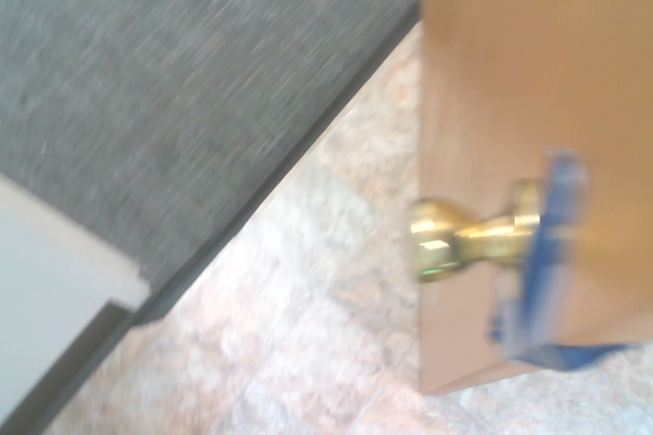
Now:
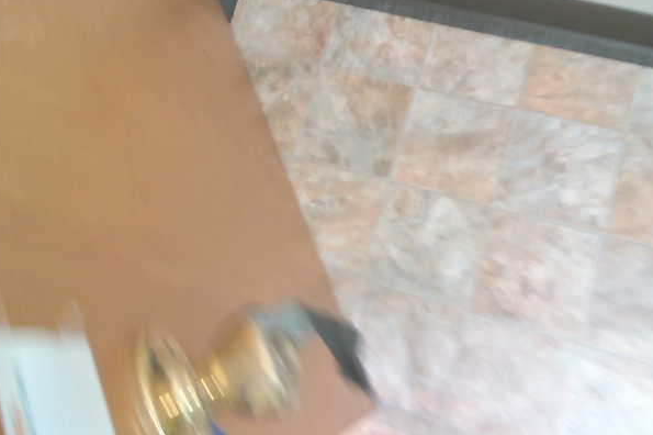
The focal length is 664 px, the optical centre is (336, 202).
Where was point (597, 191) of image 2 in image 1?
out of view
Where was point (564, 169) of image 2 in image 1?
out of view
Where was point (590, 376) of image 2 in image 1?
out of view
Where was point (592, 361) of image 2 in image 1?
out of view
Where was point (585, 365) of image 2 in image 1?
out of view
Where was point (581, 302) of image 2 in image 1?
out of view
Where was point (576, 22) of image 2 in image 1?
out of view
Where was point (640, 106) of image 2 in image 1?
out of view
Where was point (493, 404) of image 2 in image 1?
out of view
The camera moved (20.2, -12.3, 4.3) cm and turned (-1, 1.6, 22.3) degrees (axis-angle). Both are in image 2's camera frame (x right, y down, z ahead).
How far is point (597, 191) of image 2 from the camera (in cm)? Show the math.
In image 1: out of view, so can't triangulate
Depth by eye ≈ 125.6 cm
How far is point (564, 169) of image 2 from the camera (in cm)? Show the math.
In image 1: out of view, so can't triangulate
Depth by eye ≈ 127.1 cm
